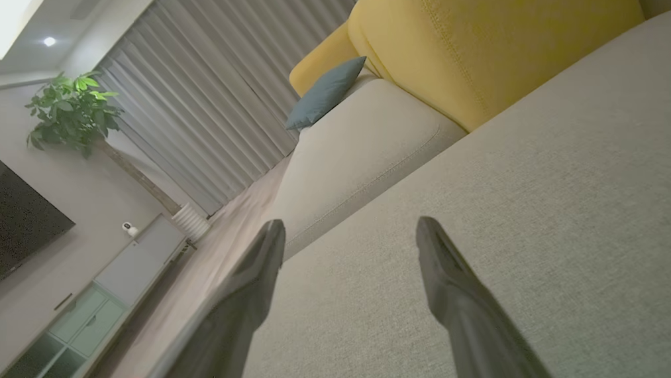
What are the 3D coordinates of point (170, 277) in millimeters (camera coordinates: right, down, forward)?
(-1536, 826, 3046)

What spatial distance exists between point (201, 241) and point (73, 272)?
1.085 meters

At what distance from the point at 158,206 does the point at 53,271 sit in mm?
1347

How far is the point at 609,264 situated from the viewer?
18.4 centimetres

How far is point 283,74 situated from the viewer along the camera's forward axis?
3.680 metres

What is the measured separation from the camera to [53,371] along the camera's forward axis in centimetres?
178.6

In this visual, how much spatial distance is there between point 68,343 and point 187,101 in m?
2.688

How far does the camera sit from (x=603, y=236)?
19.9cm

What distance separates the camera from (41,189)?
2.712 metres

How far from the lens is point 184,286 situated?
2414 mm

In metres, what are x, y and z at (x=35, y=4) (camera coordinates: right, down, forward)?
(-2.418, -1.490, 2.638)

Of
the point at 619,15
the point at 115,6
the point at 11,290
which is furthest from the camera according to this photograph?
the point at 115,6

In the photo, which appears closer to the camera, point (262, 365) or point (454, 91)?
point (262, 365)

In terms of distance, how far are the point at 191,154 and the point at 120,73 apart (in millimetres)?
1116

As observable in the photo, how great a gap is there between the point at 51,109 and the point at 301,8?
250.0 centimetres

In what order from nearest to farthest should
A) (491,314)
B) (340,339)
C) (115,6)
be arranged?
(491,314) → (340,339) → (115,6)

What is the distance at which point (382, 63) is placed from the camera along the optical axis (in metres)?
1.513

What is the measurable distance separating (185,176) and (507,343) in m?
4.492

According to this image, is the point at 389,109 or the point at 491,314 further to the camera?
the point at 389,109

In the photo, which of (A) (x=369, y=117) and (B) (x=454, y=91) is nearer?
(B) (x=454, y=91)

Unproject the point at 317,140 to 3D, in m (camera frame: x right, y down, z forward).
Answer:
(-0.066, -0.181, 1.230)

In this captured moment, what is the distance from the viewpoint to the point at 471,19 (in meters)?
0.493

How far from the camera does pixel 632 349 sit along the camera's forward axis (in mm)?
149
